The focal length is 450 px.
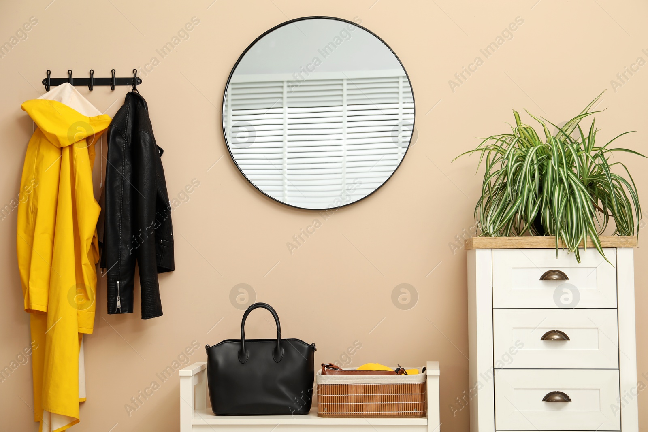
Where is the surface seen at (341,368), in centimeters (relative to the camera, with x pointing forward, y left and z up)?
(162, -6, -55)

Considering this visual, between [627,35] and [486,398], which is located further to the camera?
[627,35]

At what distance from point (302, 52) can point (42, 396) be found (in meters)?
1.70

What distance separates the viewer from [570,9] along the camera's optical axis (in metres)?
1.80

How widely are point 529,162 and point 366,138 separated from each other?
64cm

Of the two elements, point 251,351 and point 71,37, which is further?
point 71,37

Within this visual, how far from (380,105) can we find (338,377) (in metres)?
1.06

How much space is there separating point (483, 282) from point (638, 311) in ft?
2.45

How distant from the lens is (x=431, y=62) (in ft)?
6.01

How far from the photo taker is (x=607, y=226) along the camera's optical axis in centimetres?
172

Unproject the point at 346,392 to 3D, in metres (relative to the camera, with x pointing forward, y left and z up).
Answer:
(1.43, -0.07, -0.57)

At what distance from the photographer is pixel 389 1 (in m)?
1.86

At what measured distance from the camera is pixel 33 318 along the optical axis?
1800 mm

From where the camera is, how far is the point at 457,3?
1842mm

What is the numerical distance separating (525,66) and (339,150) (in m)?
0.82

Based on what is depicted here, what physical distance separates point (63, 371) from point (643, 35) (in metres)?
2.59

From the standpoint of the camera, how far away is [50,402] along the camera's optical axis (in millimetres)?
1652

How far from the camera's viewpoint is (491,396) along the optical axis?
4.56 ft

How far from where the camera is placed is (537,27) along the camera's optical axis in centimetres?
181

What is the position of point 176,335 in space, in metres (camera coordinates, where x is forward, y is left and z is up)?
(1.82, 0.60, -0.49)

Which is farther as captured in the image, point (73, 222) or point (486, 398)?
point (73, 222)
